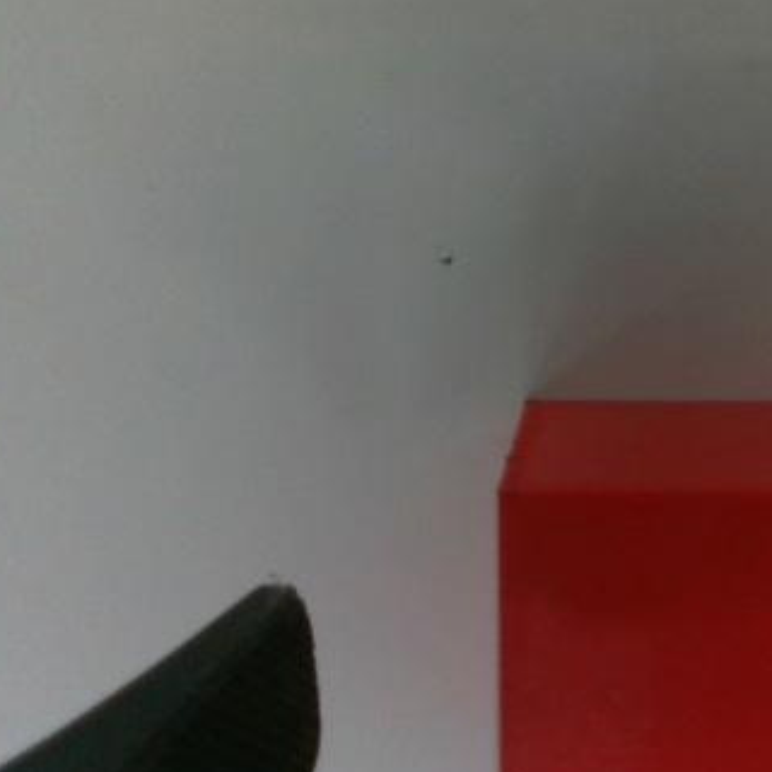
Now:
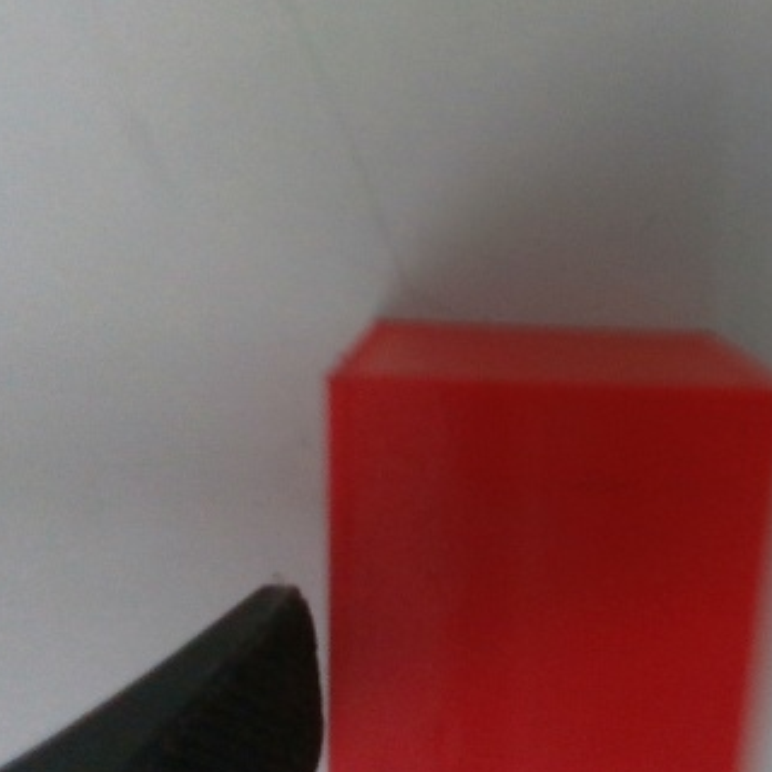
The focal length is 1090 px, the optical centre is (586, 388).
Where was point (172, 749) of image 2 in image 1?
on the gripper
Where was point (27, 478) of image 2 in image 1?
out of view
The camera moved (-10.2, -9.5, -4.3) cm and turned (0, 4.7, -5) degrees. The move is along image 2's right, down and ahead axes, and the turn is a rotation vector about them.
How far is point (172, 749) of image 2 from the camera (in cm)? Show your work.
Same point in image 1: it moves with the camera, so can't triangulate
Depth ≈ 8.4 cm
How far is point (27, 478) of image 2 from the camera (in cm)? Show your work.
Same point in image 1: out of view, so can't triangulate
Depth ≈ 17.2 cm
